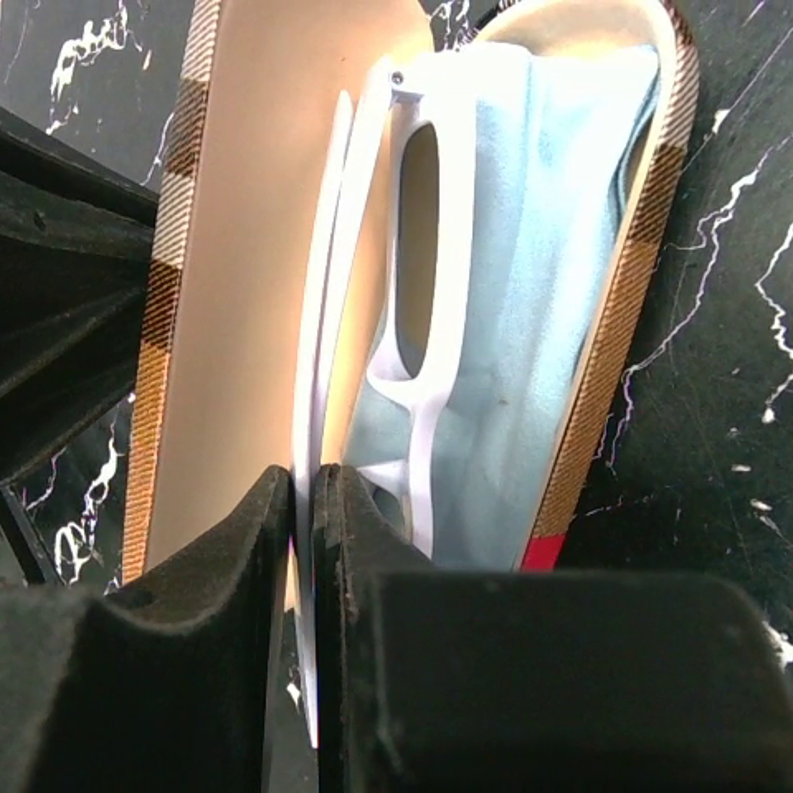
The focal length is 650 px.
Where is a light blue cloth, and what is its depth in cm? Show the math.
Position in the image: (559, 119)
Opposite edges: (527, 537), (557, 59)
Span in pixels = √((557 − 527)² + (537 − 59)²) = 479 px
Actual span ≈ 9.8 cm
Distance from the camera = focal length × actual span / span in pixels = 650 × 9.8 / 479 = 13.3 cm
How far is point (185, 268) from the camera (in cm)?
12.0
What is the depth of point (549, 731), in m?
0.030
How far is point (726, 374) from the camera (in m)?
0.130
